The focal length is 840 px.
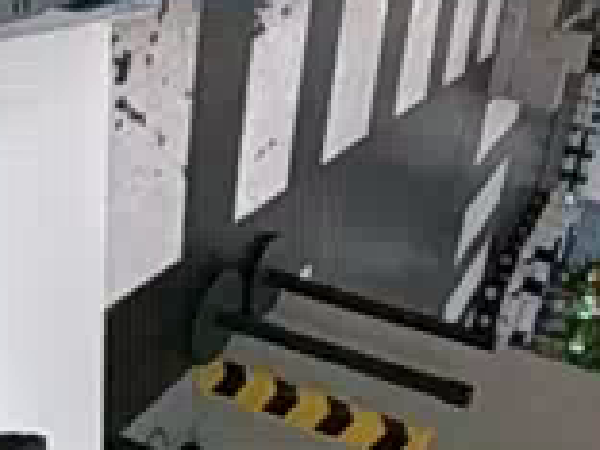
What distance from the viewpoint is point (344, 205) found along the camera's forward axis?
12.427 feet

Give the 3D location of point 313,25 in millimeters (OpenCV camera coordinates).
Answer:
(53, -703, 2903)

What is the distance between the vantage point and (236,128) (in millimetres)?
2596

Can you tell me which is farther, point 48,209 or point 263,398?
point 263,398

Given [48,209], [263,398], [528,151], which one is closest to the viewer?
[48,209]

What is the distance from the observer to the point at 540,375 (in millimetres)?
3041

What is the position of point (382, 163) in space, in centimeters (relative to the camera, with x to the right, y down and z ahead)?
(43.0, -31.6, 423.1)

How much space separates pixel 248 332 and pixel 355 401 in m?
0.416

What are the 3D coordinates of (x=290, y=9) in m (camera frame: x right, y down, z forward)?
(-0.026, -0.703, 2.701)

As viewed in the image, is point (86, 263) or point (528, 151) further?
point (528, 151)

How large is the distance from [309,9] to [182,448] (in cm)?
154.7

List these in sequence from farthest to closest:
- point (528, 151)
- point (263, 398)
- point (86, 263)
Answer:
1. point (528, 151)
2. point (263, 398)
3. point (86, 263)

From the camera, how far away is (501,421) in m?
2.739

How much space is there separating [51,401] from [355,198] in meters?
3.270

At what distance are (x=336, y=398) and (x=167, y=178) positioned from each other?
0.930m

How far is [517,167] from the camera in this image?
364.94 inches

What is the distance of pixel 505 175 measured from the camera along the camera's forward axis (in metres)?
8.522

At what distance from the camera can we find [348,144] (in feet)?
11.846

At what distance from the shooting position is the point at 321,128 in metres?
3.264

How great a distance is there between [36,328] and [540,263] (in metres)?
9.887

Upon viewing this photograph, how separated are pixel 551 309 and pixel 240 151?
335.28 inches

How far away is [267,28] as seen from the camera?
101.88 inches
